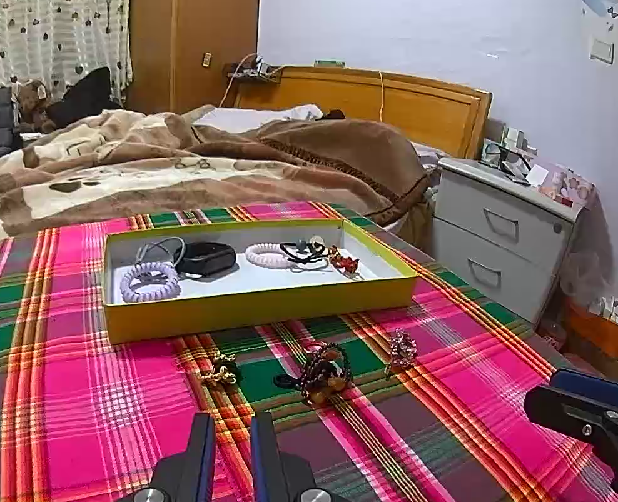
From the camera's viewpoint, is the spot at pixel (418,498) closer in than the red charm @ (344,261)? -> Yes.
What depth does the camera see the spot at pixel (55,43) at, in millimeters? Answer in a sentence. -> From the lens, the spot at pixel (55,43) is about 1921 mm away.
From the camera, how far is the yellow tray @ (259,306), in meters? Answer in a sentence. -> The camera is separated from the yellow tray @ (259,306) by 0.294 m.
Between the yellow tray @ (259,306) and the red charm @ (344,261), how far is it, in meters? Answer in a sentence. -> A straight line from the red charm @ (344,261) to the yellow tray @ (259,306) would be 0.148 m long.
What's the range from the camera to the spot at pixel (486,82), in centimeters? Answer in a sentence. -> From the viewpoint of this photo, the spot at pixel (486,82) is 126.1 cm away.
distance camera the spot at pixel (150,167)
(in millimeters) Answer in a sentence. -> Measured from the camera, the spot at pixel (150,167) is 1038 mm away.
